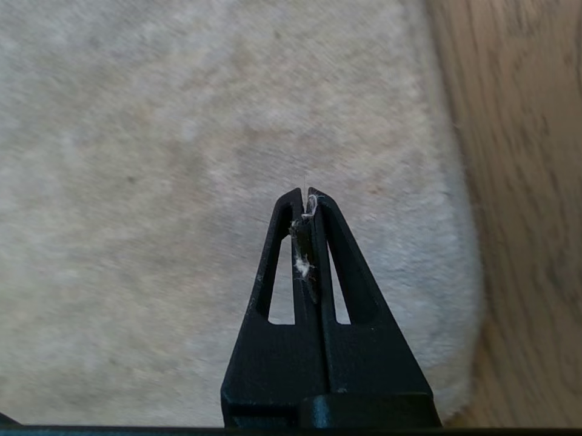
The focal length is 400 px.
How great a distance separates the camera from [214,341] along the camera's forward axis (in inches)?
13.69

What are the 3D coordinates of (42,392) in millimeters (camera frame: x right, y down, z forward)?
(-282, 199, 423)

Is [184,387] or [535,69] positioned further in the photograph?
[184,387]

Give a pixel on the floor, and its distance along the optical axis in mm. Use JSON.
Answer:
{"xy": [568, 212], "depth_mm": 265}

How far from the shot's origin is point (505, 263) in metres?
0.286

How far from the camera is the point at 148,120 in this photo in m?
0.270

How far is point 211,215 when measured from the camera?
29.5cm

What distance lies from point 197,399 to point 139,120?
0.276 m

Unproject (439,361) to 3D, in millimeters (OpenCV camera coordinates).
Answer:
(120, 118, 322)

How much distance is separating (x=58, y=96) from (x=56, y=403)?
1.156ft

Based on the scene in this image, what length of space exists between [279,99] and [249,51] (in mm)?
34

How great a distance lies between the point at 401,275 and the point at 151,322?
0.735 feet

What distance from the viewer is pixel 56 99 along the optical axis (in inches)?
10.71

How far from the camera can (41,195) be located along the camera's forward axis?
1.013ft

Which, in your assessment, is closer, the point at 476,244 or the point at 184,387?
the point at 476,244

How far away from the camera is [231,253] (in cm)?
30.6

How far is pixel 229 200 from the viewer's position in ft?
0.942

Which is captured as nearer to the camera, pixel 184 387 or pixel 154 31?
pixel 154 31
